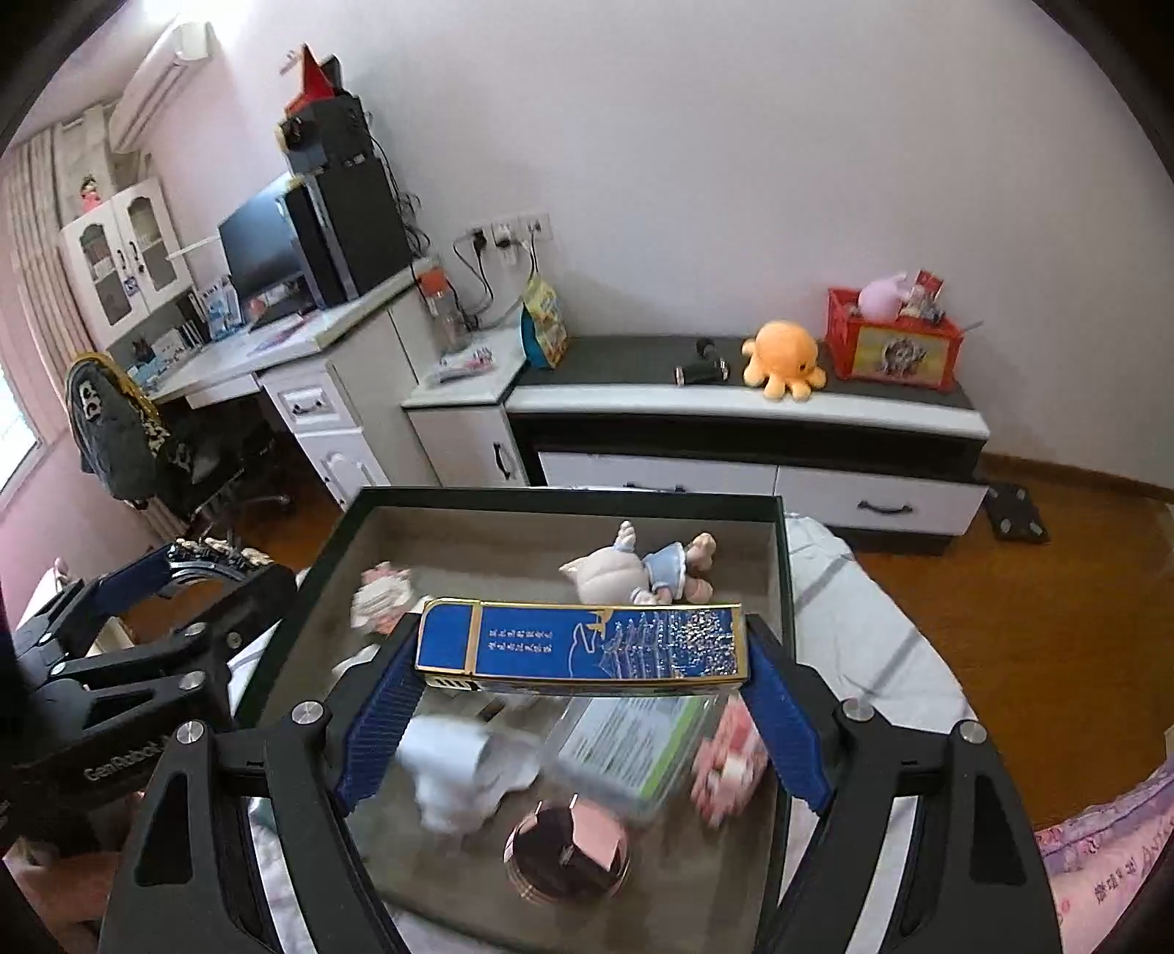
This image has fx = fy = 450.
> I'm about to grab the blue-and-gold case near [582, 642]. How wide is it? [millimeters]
21 millimeters
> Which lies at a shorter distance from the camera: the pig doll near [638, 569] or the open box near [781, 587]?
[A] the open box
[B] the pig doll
A
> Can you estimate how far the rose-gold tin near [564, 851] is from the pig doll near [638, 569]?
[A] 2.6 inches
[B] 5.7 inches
B
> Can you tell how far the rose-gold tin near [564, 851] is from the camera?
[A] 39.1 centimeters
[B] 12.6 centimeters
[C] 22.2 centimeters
B
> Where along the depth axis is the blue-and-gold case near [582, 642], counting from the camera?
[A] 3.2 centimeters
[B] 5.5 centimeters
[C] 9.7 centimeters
C
